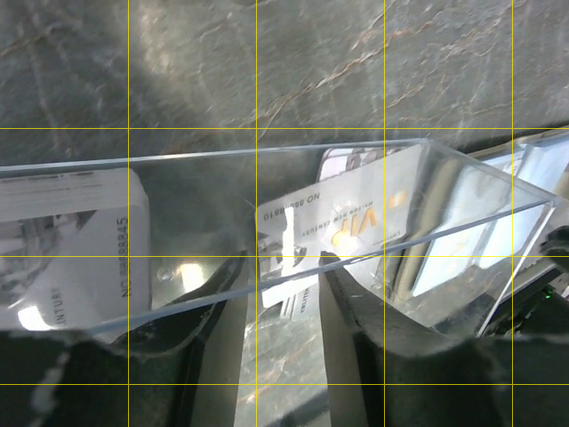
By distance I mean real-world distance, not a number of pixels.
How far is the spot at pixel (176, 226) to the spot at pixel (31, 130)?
52mm.
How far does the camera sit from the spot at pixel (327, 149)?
153mm.
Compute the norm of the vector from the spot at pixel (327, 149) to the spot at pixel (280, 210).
30mm.
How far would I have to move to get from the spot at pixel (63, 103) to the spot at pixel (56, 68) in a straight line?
9mm.
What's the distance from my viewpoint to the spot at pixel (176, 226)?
133mm.
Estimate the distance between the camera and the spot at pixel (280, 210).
155mm.
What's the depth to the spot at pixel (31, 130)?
96mm.
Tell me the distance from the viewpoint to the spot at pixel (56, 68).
92mm.
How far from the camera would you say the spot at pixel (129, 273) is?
106mm.
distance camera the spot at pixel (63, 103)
96mm.
